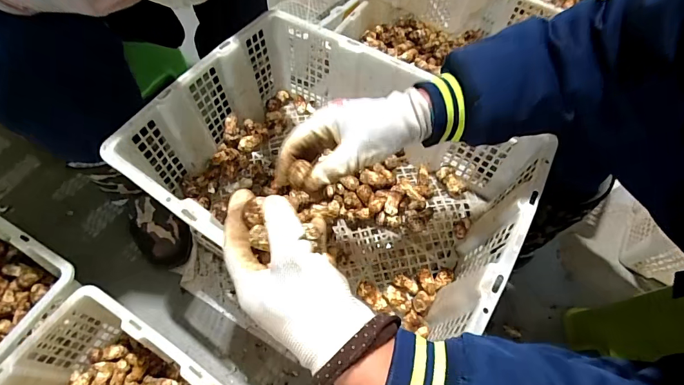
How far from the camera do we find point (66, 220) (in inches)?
33.32

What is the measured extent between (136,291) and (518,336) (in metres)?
0.771

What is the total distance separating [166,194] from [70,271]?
1.091 ft

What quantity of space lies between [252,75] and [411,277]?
0.415 meters

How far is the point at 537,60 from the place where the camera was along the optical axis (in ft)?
1.114

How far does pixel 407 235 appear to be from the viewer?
0.581m

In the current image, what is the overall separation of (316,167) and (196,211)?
0.160 m

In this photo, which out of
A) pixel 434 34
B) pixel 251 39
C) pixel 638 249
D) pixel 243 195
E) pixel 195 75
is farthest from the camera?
pixel 434 34

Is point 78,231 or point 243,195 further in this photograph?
point 78,231

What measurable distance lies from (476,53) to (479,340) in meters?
0.259

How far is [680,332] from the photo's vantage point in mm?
539

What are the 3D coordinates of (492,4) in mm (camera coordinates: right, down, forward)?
(455, -567, 1122)

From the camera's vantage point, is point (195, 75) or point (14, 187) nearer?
point (195, 75)

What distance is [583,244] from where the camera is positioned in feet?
2.856

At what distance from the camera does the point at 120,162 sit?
44.9 cm

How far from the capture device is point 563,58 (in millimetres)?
348

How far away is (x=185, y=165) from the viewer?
0.589 metres

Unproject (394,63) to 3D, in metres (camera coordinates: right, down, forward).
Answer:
(0.078, -0.190, 0.547)

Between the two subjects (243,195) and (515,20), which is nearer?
(243,195)

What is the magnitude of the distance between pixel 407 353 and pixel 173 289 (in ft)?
2.168

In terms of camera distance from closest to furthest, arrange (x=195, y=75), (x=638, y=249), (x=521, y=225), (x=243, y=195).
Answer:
(x=243, y=195) < (x=521, y=225) < (x=195, y=75) < (x=638, y=249)

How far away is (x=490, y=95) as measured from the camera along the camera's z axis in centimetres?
34.9

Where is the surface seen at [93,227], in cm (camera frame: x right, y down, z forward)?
(-56.1, 8.0, 83.4)
